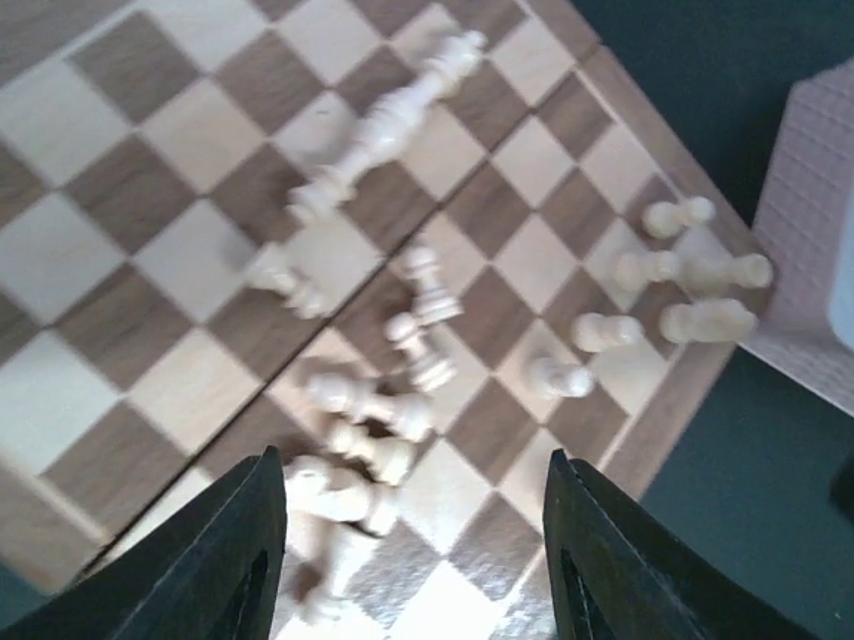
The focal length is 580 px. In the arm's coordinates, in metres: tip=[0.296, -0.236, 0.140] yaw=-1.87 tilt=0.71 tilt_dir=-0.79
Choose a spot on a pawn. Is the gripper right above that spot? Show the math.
Pawn: pixel (429, 369)
Where the gripper would land: (300, 434)
Error right in the image ~ 0.040 m
Error up in the image ~ 0.022 m
Image right, in the arm's axes = (cos(yaw), sin(yaw)) = (cos(-1.87), sin(-1.87)) = (-0.295, -0.956)
Image up, in the arm's axes = (-sin(yaw), cos(yaw)) = (0.956, -0.295)
Move = error right * image right + error up * image up = 0.040 * (-0.295, -0.956) + 0.022 * (0.956, -0.295) = (0.009, -0.045) m
Goal = tip + move = (0.296, -0.236) + (0.009, -0.045) = (0.305, -0.281) m
Length of the move = sqrt(0.009**2 + (-0.045)**2) = 0.046 m
Lined up (within 0.02 m)? 0.046 >= 0.02, so no
